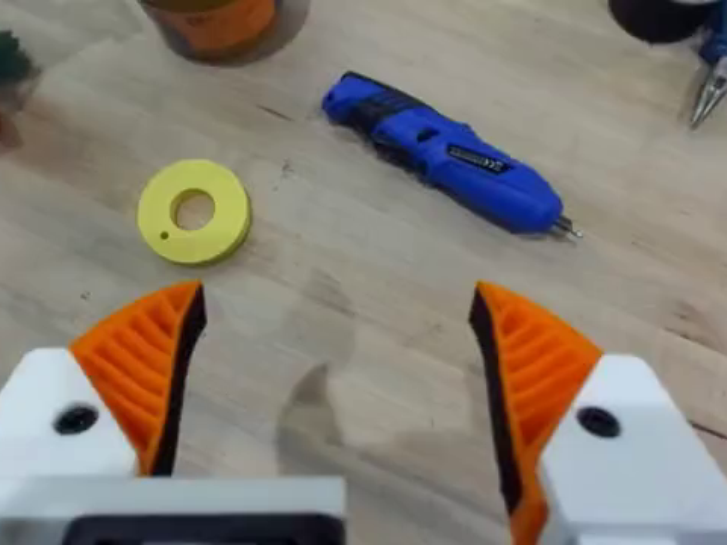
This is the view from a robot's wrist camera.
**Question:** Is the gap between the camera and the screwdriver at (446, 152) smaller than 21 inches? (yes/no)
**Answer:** Yes

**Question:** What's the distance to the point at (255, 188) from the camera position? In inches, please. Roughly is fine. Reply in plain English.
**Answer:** The point at (255, 188) is at a depth of 18 inches.

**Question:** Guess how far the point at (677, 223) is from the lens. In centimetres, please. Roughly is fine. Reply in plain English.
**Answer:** From the viewpoint of this photo, the point at (677, 223) is 47 centimetres away.

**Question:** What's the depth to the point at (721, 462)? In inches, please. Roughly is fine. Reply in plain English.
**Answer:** Relative to the camera, the point at (721, 462) sits at a depth of 17 inches.

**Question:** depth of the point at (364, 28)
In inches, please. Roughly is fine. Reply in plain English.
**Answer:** The point at (364, 28) lies at roughly 20 inches from the camera.

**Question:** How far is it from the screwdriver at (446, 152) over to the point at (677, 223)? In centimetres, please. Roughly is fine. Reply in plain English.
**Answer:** The Euclidean distance from the screwdriver at (446, 152) to the point at (677, 223) measures 20 centimetres.

